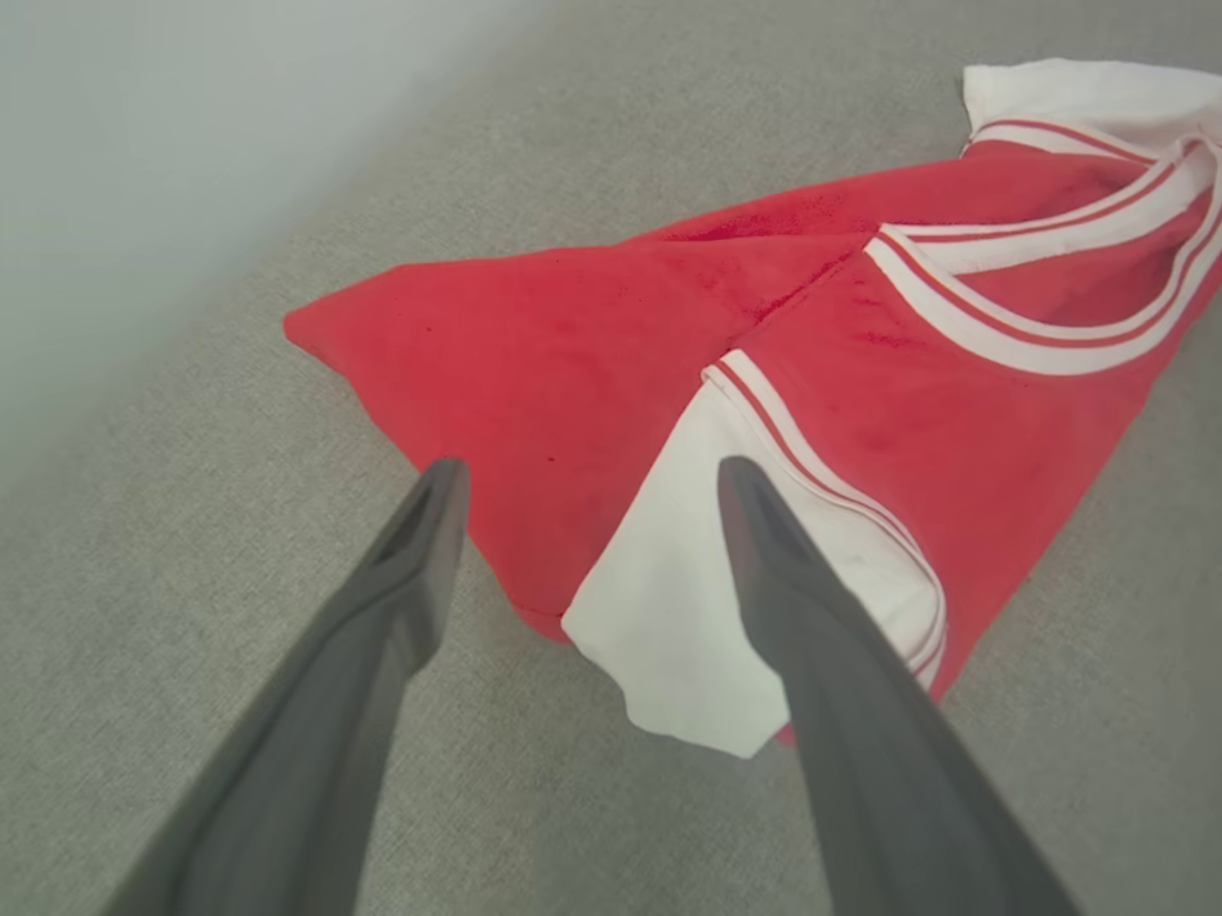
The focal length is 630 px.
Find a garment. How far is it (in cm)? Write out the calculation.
Location: (894, 330)
Opposite edges: (807, 188), (969, 651)
Size in pixels = √((969 − 807)² + (651 − 188)²) = 491 px
True size ≈ 19.1 cm
Depth = focal length × true size ÷ size in pixels = 630 × 19.1 ÷ 491 = 24.5 cm
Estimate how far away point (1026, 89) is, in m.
0.31
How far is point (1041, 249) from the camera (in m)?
0.25
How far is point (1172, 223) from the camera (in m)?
0.25
